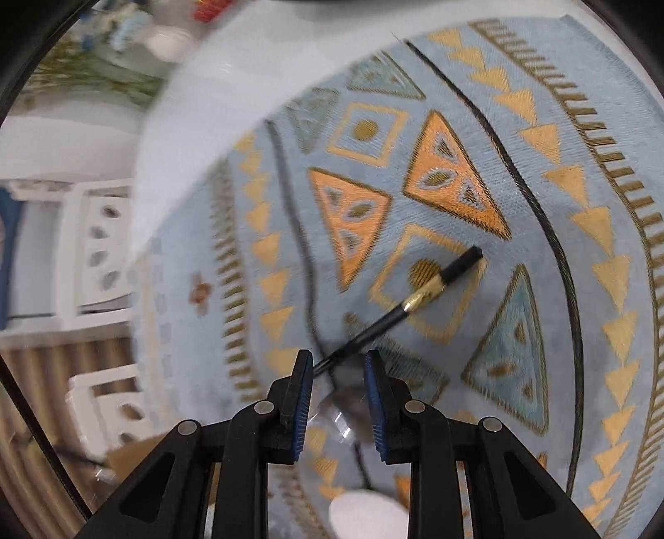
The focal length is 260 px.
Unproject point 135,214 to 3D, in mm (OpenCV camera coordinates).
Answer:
(-402, -160, 384)

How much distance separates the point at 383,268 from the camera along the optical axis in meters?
0.139

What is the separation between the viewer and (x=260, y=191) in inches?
7.56

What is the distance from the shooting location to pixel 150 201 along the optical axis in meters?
0.337

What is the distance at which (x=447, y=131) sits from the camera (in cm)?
11.9

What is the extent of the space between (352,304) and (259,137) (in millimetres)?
175

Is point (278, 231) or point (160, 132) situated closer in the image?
point (278, 231)

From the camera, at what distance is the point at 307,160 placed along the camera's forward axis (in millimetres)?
169

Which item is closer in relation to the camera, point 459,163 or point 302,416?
point 302,416

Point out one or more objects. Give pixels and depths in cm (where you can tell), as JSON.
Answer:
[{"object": "gold band", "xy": [419, 297]}, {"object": "blurred spoon bowl", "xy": [349, 400], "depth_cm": 14.9}]

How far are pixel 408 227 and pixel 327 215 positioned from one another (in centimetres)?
5.5

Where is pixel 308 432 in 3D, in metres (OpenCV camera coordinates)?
(-0.019, 0.101, 0.166)

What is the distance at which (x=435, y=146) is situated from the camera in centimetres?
12.4

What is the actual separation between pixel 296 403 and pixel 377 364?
0.139 feet

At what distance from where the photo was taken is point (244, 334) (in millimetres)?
196

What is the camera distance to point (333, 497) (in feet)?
0.520

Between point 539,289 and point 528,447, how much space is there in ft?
0.293
